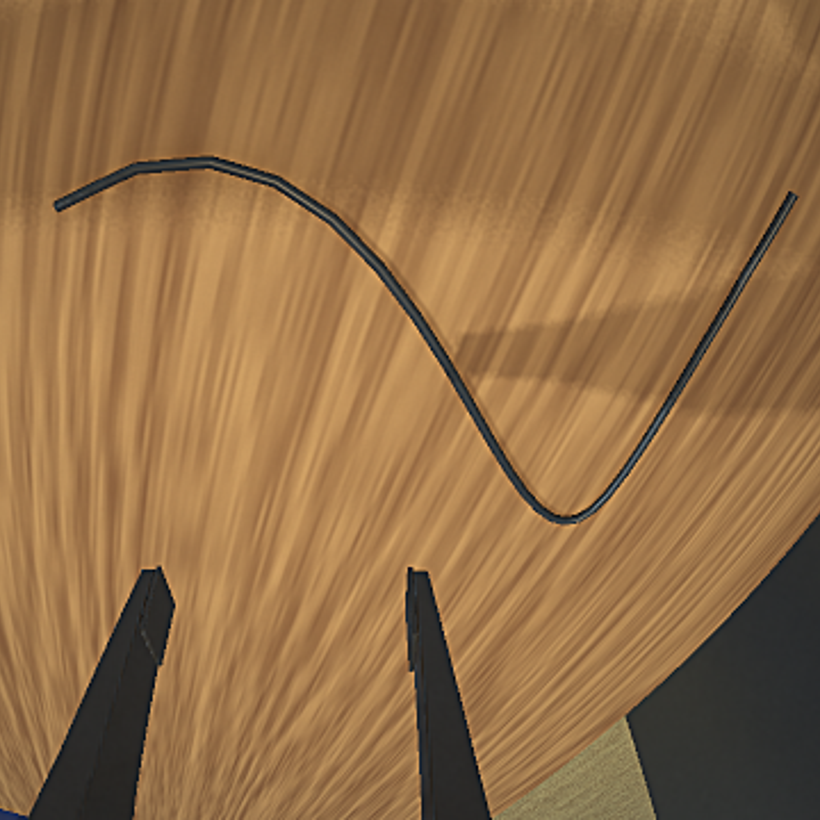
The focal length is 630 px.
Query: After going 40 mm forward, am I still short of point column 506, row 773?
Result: Yep
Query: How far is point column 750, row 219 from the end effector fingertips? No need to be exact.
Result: 157 mm
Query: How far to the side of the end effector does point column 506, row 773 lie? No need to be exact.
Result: Right by 110 mm
